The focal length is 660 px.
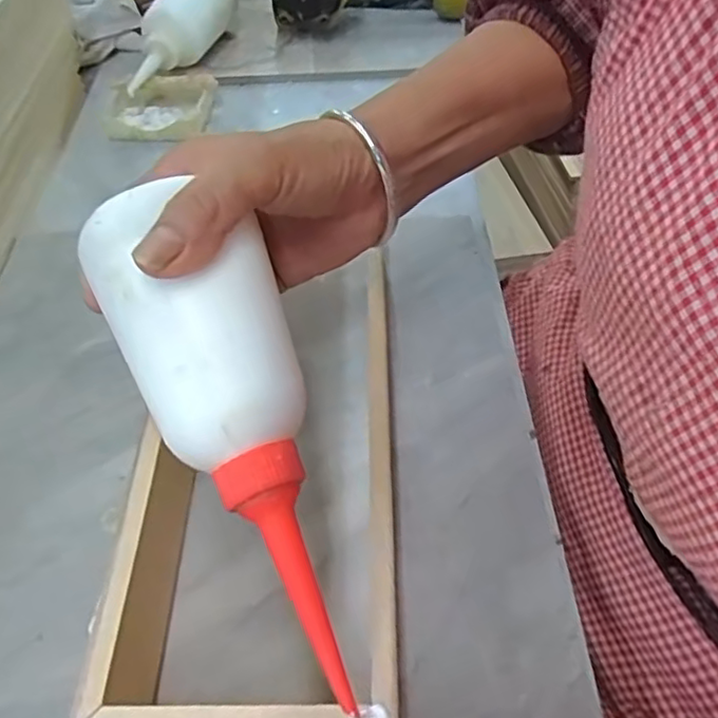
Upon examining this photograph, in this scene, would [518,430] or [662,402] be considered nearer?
[662,402]

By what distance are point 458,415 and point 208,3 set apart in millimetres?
444

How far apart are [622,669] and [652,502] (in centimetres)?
12.5

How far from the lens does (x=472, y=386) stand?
0.36m

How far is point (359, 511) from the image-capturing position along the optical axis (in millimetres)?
314

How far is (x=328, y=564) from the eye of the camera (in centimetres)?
30.1

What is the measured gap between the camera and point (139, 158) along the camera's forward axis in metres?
0.51

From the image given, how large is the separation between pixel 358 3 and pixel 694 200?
0.53 metres

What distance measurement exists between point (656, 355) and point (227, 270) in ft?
0.46

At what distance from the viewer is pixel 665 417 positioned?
0.613ft

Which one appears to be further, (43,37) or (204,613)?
(43,37)

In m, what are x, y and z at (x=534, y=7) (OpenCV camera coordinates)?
(0.083, -0.166, 0.295)

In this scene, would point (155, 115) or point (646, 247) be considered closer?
point (646, 247)

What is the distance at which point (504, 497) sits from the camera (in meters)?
0.32

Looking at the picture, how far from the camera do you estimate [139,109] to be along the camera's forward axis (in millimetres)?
534

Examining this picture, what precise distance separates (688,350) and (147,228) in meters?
0.17

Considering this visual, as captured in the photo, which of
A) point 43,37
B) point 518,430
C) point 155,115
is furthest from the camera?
point 155,115

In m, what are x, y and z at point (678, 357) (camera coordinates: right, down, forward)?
(0.085, -0.001, 0.176)

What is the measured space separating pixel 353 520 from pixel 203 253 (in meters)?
0.15

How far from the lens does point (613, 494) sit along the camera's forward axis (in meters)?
0.30

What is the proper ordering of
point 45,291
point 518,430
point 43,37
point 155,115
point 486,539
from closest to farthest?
point 486,539
point 518,430
point 45,291
point 43,37
point 155,115

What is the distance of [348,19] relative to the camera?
617 millimetres

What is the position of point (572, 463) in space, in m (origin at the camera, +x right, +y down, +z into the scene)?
(0.106, 0.050, 0.332)
